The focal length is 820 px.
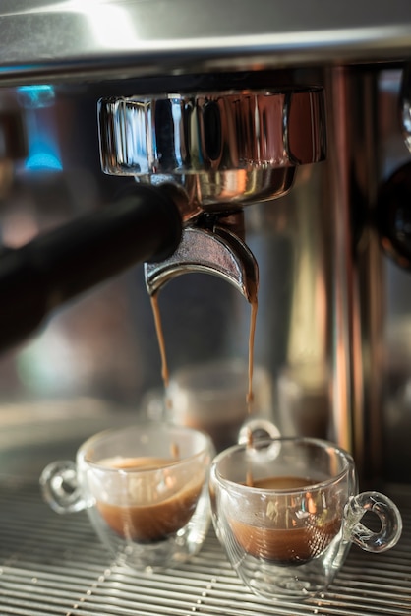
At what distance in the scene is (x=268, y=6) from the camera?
0.96 feet

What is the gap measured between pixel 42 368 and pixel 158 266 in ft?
0.75

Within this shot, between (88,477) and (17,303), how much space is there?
0.27 metres

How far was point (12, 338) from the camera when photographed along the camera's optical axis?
27 cm

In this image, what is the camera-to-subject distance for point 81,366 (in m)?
0.60

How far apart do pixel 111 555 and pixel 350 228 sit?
249mm

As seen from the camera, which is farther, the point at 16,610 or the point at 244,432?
the point at 244,432

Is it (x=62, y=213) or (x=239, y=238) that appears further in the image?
(x=62, y=213)

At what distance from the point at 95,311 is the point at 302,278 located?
0.16 m

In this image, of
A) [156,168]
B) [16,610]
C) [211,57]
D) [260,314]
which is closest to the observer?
[211,57]

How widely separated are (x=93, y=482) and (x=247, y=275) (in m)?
0.19

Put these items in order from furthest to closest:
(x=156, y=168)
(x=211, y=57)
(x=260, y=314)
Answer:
(x=260, y=314), (x=156, y=168), (x=211, y=57)

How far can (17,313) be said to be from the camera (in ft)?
0.87

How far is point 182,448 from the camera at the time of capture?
0.55m

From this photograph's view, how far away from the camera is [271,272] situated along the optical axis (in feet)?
1.75

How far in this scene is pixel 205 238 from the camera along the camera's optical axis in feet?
1.31

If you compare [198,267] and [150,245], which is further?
[198,267]

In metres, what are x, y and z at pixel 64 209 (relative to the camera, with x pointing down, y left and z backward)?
(-0.07, 0.10, -0.58)

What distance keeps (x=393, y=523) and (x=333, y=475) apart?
7cm

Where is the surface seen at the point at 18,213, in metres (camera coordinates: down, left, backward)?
(-0.07, 0.13, -0.59)

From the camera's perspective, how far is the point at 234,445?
54 centimetres

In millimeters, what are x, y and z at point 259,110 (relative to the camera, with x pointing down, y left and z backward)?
(-88, -24, -365)

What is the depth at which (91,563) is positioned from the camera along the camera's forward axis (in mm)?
506
